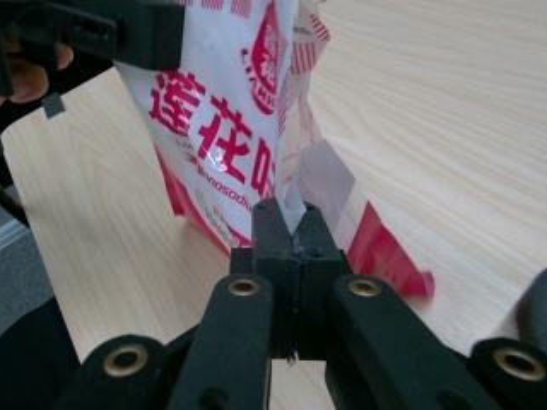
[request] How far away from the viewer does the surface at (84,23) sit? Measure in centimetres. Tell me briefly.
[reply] Depth: 11.8 cm.
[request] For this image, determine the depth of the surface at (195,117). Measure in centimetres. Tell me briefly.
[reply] Roughly 13.7 cm.
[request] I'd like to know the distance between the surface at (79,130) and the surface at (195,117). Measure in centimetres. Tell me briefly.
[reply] Close to 28.3 cm.
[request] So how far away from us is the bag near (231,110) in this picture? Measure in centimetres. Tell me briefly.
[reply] I'd estimate 12.9 cm.
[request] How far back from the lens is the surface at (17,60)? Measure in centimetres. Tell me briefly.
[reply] It's 17.1 cm away.
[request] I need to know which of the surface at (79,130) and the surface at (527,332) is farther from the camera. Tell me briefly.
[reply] The surface at (79,130) is the farther one.
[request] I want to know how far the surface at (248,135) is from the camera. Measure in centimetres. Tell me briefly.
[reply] 12.7 cm.
